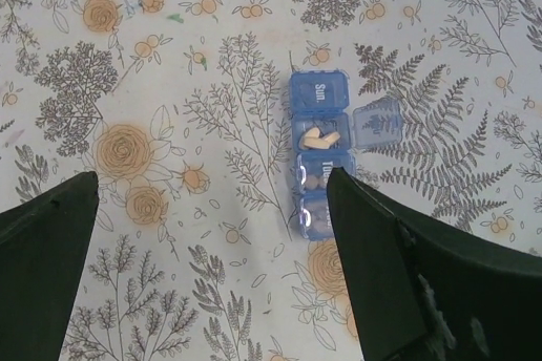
The lid near (x=376, y=121) lies roughly 15 cm from the fingertips.
